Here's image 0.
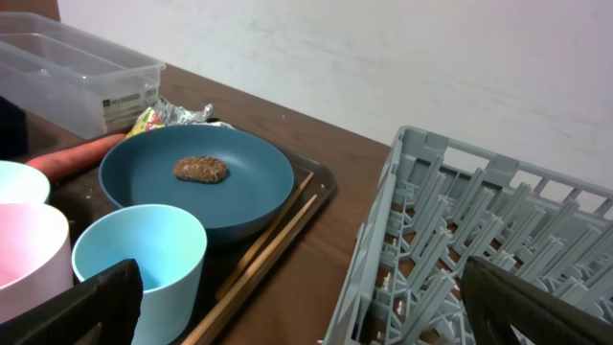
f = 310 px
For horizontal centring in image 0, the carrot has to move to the right.
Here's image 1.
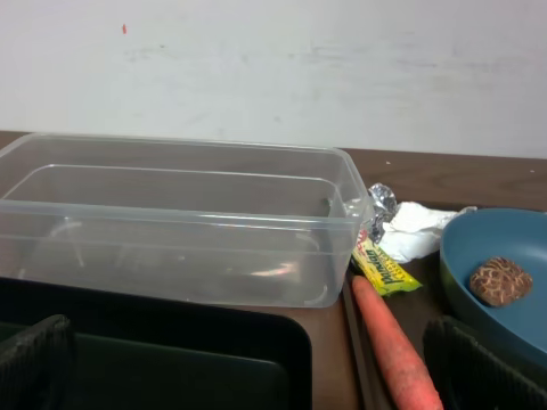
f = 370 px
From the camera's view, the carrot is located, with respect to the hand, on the right.
